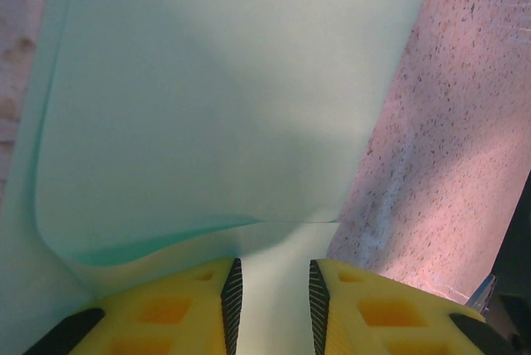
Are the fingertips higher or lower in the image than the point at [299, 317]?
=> Higher.
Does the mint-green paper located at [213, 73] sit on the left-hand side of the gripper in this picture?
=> Yes.
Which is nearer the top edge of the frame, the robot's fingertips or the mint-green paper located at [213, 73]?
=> The mint-green paper located at [213, 73].
